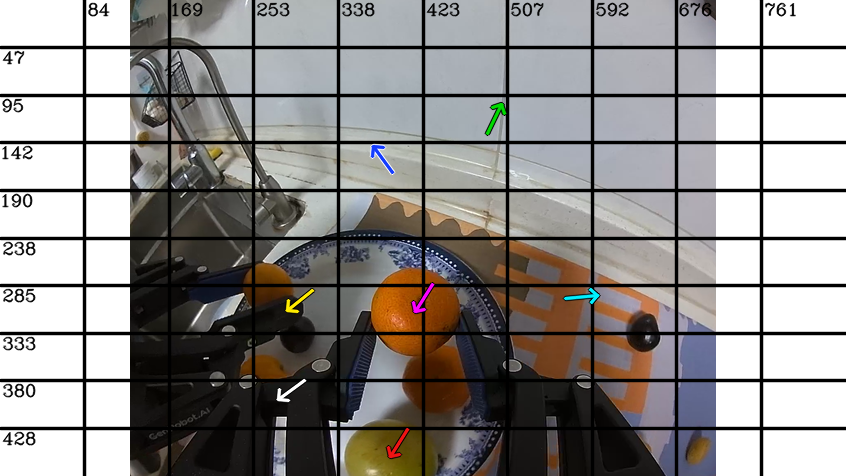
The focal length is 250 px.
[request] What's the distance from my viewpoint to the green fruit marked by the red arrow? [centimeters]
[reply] 8.1 centimetres
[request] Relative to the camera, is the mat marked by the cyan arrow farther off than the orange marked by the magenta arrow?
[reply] Yes
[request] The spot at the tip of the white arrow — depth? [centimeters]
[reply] 5.7 centimetres
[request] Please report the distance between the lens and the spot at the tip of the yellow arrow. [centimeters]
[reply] 11.6 centimetres
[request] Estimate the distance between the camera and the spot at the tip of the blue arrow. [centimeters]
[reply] 24.6 centimetres
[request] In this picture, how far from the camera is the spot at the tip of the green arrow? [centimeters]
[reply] 16.4 centimetres
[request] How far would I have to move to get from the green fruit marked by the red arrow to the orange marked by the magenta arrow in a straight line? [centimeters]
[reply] 7.1 centimetres
